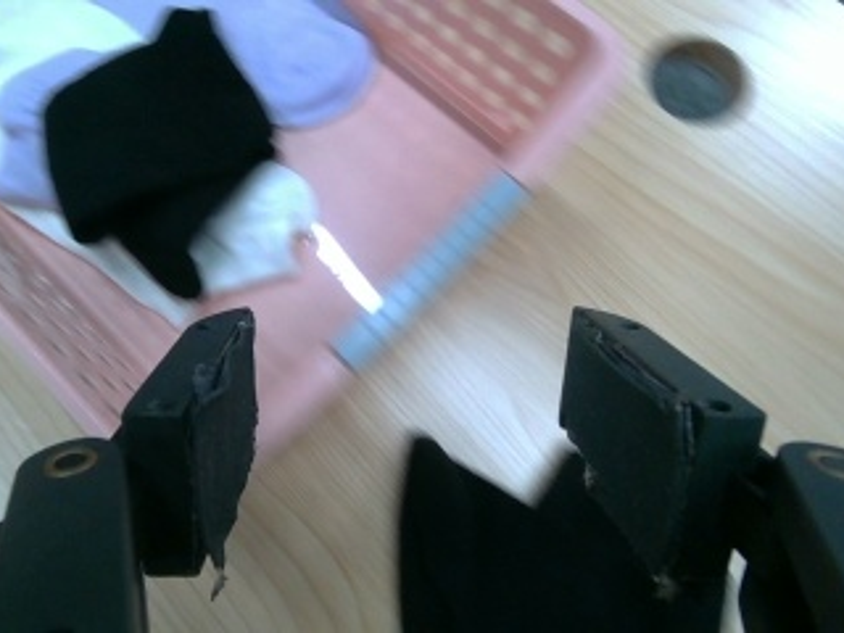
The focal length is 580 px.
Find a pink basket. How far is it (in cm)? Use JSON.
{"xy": [494, 75], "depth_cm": 24.2}
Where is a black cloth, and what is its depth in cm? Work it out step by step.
Position in the image: (156, 125)
Opposite edges: (69, 88), (241, 180)
Apparent size = √((241 − 69)² + (180 − 88)²) = 195 px
Physical size ≈ 8.9 cm
Distance = focal length × physical size ÷ apparent size = 580 × 8.9 ÷ 195 = 26.5 cm
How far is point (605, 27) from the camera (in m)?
0.193
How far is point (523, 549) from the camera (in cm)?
23.3
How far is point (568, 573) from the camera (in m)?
0.231
